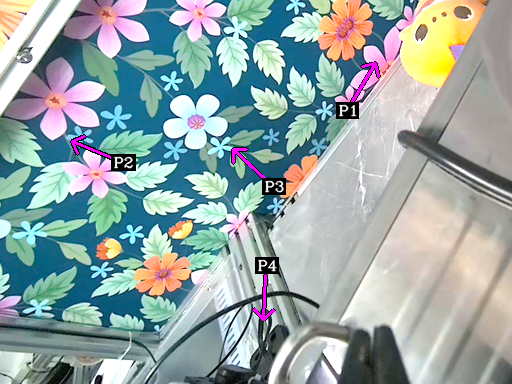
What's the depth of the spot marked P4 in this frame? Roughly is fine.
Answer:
Approximately 22 inches.
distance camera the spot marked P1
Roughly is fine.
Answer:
Maybe 23 inches.
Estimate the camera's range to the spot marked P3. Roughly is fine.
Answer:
It's 25 inches away.
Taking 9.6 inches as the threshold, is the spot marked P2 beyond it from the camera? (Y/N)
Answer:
Y.
